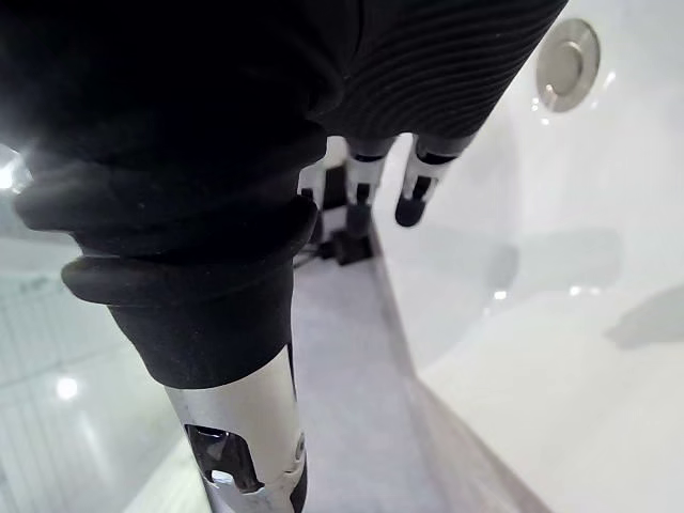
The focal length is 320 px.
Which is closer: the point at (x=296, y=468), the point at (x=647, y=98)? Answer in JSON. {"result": "point at (x=296, y=468)"}
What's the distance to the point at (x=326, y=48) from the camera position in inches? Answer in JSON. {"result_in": 1.8}
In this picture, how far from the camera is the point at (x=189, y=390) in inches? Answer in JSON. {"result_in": 2.6}
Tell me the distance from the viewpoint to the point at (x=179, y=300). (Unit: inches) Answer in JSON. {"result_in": 2.2}
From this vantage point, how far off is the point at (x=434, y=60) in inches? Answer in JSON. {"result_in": 2.6}
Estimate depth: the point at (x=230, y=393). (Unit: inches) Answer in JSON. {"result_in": 2.7}
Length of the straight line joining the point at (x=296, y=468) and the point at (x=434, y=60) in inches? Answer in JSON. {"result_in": 4.1}
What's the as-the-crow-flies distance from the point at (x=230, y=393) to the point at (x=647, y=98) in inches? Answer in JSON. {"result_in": 9.4}
